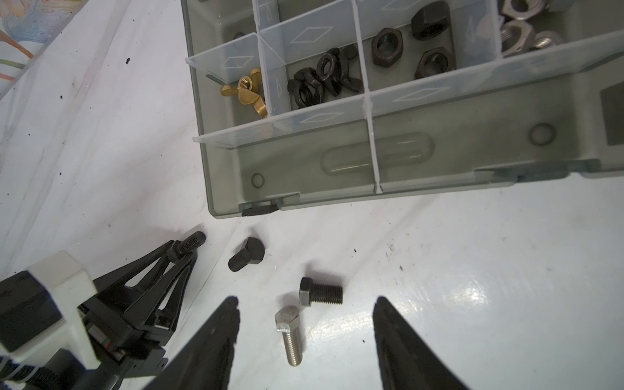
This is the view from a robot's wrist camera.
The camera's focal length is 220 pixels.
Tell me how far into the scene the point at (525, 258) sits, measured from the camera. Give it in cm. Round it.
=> 17
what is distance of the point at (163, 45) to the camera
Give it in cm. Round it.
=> 27
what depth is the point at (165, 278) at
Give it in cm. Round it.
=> 22
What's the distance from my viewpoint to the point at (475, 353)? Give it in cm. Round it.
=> 18
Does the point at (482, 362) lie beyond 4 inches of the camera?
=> Yep
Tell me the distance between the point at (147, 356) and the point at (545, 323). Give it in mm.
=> 325
